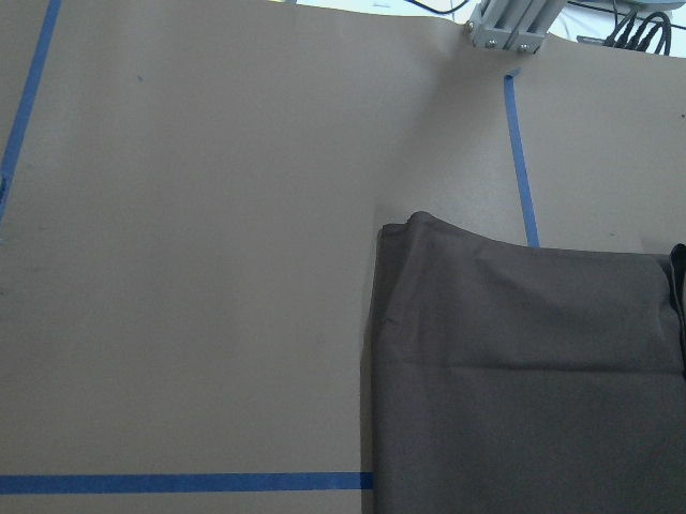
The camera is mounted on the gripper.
### what is distance of the point at (342, 41) to the camera
Answer in cm.
I'd say 45.0 centimetres.

### Compared to the point at (123, 285), how much farther from the lens is the point at (464, 191) (cm)?
7.5 centimetres.

### I want to know how far the point at (287, 330) is from the camera. Answer in cm.
It's 34.2 centimetres away.

### What's the distance to the point at (17, 80) from the camera position (cm)?
About 38.1 centimetres from the camera.

### From the camera, how far is the point at (49, 78) (cm)?
It's 38.7 centimetres away.

